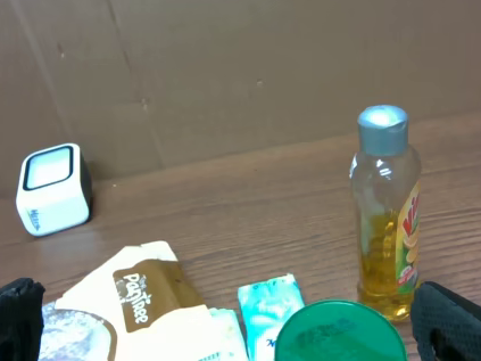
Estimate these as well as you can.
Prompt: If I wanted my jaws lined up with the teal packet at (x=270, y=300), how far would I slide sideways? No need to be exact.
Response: 27 mm to the right.

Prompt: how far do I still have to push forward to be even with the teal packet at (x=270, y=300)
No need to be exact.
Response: 151 mm.

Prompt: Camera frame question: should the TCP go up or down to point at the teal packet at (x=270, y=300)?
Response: Down.

